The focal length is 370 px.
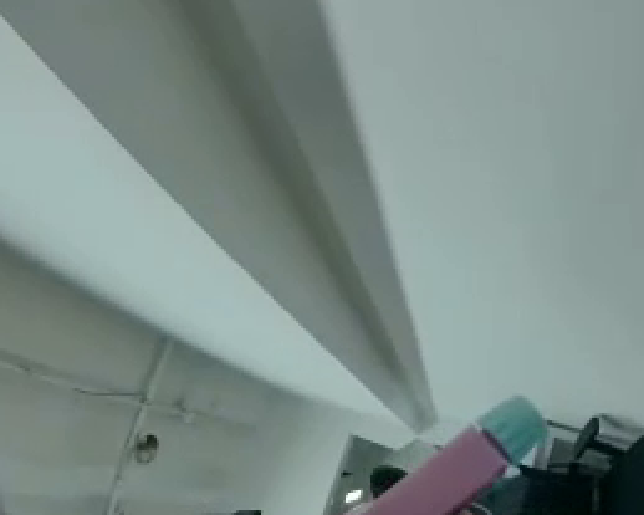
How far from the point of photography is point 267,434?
3517mm

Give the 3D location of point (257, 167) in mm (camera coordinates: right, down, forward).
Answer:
(-98, -137, 581)

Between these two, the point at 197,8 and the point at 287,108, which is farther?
the point at 287,108

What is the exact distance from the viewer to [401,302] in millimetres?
933

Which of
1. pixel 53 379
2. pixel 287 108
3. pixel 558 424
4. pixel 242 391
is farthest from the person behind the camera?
pixel 242 391

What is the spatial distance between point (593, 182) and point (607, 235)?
105mm

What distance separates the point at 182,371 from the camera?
8.849 ft

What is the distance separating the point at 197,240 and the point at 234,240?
5.3cm

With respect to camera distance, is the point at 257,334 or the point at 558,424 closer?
the point at 257,334

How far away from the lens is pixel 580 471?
121.3 cm

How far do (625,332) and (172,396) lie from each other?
2.810m

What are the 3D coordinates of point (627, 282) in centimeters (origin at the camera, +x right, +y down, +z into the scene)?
(48.3, 1.9, 48.7)

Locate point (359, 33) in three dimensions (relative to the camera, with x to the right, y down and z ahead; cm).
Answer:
(3.4, -23.2, 37.3)

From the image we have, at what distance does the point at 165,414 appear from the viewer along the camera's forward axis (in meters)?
2.648

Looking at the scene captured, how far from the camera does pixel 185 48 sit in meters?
0.425

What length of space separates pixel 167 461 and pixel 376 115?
127.79 inches

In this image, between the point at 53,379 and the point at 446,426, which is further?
the point at 446,426

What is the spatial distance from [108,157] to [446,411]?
7.967 ft

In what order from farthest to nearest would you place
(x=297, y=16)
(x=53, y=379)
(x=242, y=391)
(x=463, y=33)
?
(x=242, y=391)
(x=53, y=379)
(x=297, y=16)
(x=463, y=33)

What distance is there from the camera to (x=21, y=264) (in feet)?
5.383

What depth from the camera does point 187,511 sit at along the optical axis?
2913 millimetres

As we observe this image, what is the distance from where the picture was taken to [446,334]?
39.61 inches

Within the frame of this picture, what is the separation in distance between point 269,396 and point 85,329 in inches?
86.04
